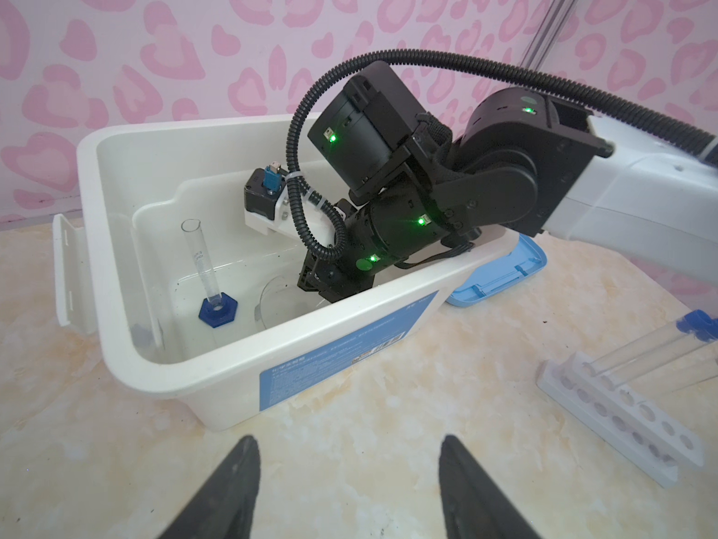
Find the gripper displacement, left-right and up-down in the camera view, that aligns it with the white bin seen at column 160, row 173.
(A) 7 inches right and 1 inch up (B) 7 inches left and 1 inch down (C) 7 inches right and 1 inch down (D) 7 inches left and 1 inch up
(D) 7 inches left and 1 inch up
How far does the hand need to go straight ahead to be even with the blue label seen at column 273, row 386?
(A) 5 inches (B) 3 inches (C) 1 inch
(A) 5 inches
sideways offset the blue label seen at column 273, row 386 vs gripper
(A) 2 inches left (B) 2 inches right
(A) 2 inches left
20 inches forward along the gripper axis — would that still leave it short of the white bin seen at column 160, row 173?
(A) Yes (B) No
(B) No
